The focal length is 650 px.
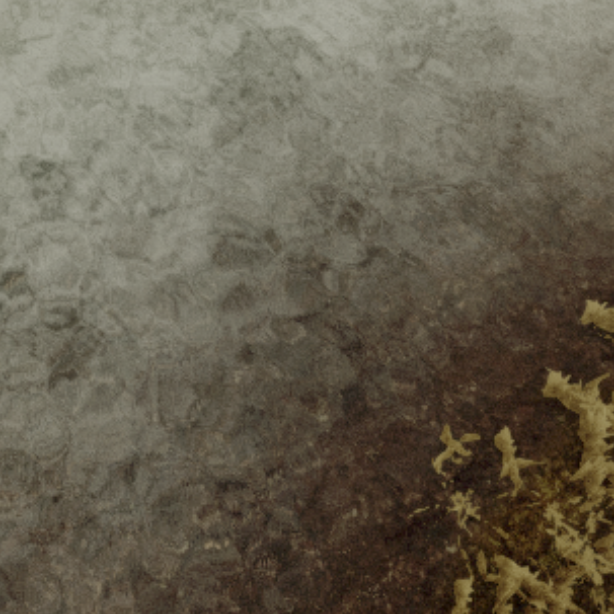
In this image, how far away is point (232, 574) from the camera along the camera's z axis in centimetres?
454

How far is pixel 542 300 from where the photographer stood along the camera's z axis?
5288mm

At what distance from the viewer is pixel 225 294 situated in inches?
208

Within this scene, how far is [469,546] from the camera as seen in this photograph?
15.1 ft

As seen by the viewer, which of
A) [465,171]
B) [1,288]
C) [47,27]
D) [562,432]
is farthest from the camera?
[47,27]

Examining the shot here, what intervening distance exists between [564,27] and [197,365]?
529cm

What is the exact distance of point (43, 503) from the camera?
4.71 meters

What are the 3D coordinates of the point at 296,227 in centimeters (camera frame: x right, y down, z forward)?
(-8, -71, 554)

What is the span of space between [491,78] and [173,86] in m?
3.21

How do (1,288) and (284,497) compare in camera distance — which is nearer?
(284,497)

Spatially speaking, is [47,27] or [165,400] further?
[47,27]

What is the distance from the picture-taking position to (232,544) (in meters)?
4.61

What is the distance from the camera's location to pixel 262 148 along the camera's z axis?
5865 millimetres

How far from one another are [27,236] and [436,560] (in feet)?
13.1

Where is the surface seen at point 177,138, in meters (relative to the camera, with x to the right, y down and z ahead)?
(-1.19, -1.59, 5.91)

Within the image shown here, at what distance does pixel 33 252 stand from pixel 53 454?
5.40 ft

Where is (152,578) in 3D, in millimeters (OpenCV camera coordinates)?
(-952, 1658, 4535)

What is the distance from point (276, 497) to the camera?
4714 mm

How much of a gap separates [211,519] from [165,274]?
1876 mm

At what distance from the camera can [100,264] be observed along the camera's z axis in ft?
17.7

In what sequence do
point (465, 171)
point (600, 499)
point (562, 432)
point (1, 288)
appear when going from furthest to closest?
point (465, 171) > point (1, 288) > point (562, 432) > point (600, 499)

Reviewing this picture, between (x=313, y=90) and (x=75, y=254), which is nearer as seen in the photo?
(x=75, y=254)

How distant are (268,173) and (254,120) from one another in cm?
62
